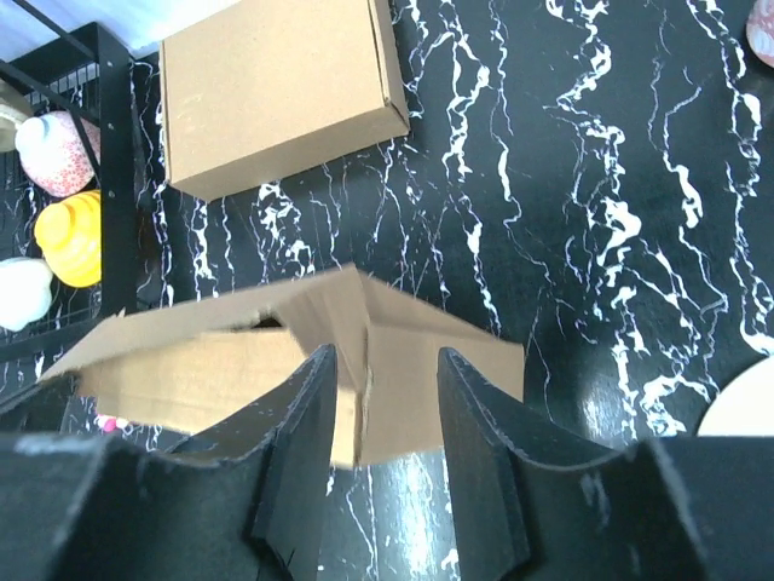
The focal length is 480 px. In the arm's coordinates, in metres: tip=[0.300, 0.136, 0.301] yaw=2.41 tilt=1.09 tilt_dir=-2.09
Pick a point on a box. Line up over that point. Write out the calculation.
Box: at (182, 375)
Going straight down, the gripper lands at: (507, 370)
Offset right in the image ≈ -0.182 m
Offset up in the image ≈ -0.004 m
Image right, in the arm's axes = (cos(yaw), sin(yaw)) = (cos(2.41), sin(2.41)) = (-0.744, 0.668)
Image up, in the arm's axes = (-sin(yaw), cos(yaw)) = (-0.668, -0.744)
Move = offset right * image right + offset up * image up = -0.182 * (-0.744, 0.668) + (-0.004) * (-0.668, -0.744) = (0.138, -0.119) m
New position = tip + move = (0.300, 0.136) + (0.138, -0.119) = (0.438, 0.017) m
Length of the move = sqrt(0.138^2 + (-0.119)^2) = 0.182 m
Lined up to begin with (within 0.02 m)? 0.182 >= 0.02, so no
